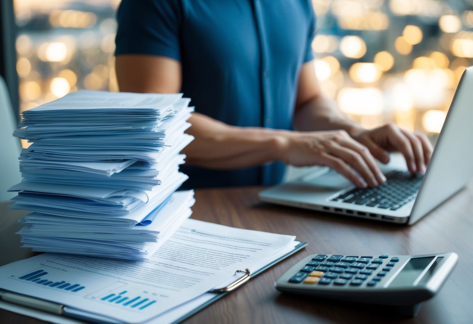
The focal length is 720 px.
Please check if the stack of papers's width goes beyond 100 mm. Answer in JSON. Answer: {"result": true}
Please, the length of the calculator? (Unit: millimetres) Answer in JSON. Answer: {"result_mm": 192}
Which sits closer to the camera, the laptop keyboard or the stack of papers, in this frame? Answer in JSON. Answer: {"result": "stack of papers"}
